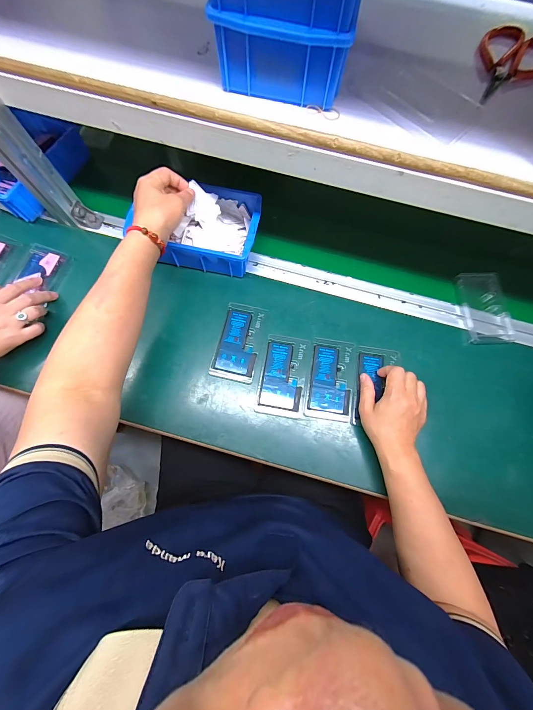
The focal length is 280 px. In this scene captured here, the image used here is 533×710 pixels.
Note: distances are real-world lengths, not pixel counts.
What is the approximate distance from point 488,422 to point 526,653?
15.93 inches

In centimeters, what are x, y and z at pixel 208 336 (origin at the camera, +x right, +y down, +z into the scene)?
(-9.4, -3.1, 46.7)

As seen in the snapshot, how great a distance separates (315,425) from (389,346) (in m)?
0.182

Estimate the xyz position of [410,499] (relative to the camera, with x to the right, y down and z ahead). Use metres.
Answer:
(0.185, 0.186, 0.363)

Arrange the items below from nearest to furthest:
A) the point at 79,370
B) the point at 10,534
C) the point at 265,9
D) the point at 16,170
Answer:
the point at 10,534 < the point at 265,9 < the point at 79,370 < the point at 16,170

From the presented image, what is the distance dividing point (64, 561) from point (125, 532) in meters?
0.050

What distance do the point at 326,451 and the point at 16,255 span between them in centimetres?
61.6

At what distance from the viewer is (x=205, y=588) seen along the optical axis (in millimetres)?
187

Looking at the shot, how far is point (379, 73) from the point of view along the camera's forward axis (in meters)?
0.319

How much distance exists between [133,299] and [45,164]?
27.6 cm

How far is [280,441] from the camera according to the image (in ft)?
1.400

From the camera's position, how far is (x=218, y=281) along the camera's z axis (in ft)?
1.626

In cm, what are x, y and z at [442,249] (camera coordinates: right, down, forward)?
(32.0, -19.1, 51.2)

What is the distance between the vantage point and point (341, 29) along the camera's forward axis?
9.37 inches

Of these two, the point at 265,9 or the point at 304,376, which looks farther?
the point at 304,376

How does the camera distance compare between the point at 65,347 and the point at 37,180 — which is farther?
the point at 37,180

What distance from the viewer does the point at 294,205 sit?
2.148 ft

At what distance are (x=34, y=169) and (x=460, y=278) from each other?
70.0cm

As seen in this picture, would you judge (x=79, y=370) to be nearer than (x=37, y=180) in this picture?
Yes

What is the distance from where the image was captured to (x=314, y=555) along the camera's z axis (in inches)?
10.82

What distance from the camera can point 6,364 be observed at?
447 mm

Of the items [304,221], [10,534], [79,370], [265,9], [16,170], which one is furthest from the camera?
[304,221]

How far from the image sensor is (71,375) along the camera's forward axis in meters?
0.314
